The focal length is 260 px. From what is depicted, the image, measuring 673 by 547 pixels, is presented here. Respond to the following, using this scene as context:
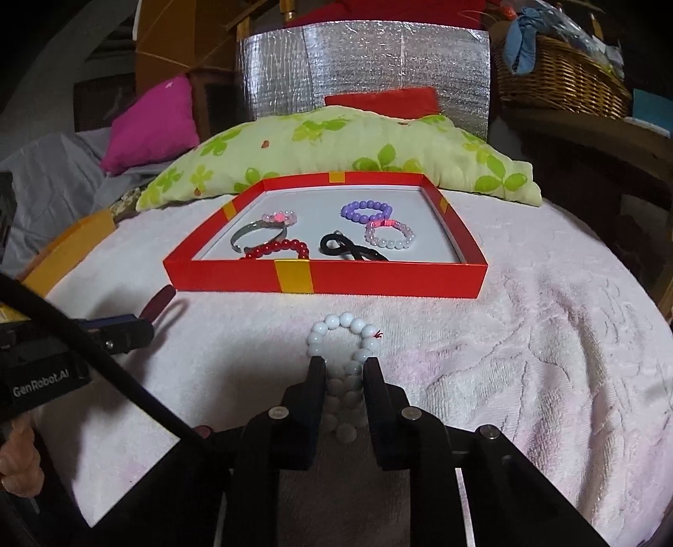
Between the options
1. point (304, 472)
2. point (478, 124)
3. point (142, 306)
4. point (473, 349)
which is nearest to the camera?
point (304, 472)

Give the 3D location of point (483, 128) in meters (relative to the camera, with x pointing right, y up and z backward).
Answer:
(0.536, 0.628, -0.712)

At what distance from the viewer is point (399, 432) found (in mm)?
69

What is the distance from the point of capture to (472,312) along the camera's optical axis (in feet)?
0.549

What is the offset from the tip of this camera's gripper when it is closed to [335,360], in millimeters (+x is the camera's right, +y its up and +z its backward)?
(-4, 0, -13)

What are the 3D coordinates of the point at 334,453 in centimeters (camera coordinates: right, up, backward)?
(-0.3, -7.3, -10.3)

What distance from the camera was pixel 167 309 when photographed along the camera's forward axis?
18.9cm

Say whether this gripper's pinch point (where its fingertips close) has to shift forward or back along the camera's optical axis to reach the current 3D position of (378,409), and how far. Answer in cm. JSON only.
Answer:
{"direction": "back", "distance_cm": 5.0}

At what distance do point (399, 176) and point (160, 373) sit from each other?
39.6cm

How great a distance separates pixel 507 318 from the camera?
161mm

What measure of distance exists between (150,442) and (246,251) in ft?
0.613

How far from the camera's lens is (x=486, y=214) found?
326 mm

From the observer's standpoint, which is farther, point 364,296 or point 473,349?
point 364,296

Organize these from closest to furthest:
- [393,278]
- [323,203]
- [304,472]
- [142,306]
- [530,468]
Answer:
[530,468]
[304,472]
[393,278]
[142,306]
[323,203]

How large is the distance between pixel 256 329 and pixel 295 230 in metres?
0.140

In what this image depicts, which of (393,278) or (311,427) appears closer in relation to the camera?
(311,427)

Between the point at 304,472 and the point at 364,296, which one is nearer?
the point at 304,472

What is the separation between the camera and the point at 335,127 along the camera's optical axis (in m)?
0.405

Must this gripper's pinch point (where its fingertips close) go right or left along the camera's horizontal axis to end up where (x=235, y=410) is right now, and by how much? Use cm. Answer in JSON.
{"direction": "left", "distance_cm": 5.8}

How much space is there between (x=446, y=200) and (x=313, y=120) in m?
0.366

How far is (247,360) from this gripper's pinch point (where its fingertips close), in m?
0.061

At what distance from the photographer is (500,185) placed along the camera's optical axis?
1.214 feet

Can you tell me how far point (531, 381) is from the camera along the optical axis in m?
0.118

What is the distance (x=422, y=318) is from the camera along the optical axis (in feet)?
0.545

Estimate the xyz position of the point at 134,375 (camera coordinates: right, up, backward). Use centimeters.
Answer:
(-14.9, -5.7, -13.6)

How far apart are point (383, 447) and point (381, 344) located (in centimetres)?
8.9

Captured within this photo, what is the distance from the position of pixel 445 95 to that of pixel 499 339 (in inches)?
38.65
